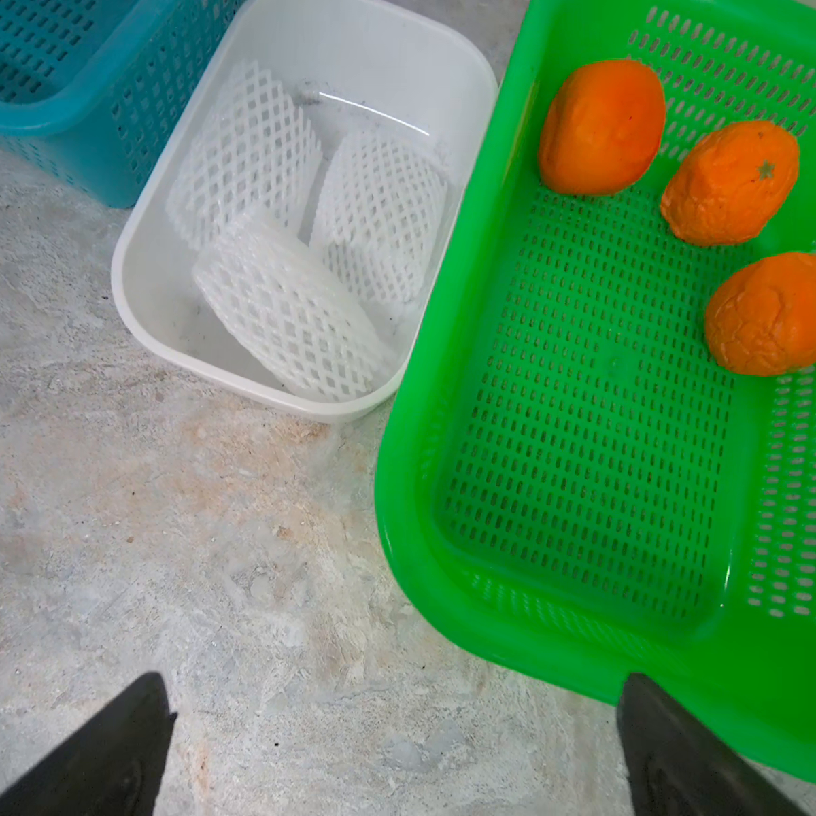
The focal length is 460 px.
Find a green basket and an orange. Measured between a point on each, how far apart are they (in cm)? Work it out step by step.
Green basket: pixel (635, 511), depth ≈ 29.3 cm
Orange: pixel (604, 126), depth ≈ 28.0 cm
Difference across the image ≈ 22.4 cm
Depth difference = 29.3 - 28.0 = 1.3 cm
Straight-line distance = √(difference across the image² + depth difference²) = √(22.4² + 1.3²) = 22.4 cm
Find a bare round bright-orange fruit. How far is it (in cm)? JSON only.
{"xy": [771, 313], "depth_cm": 26.8}
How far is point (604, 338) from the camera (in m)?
0.318
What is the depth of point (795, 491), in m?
0.274
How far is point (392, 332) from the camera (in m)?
0.306
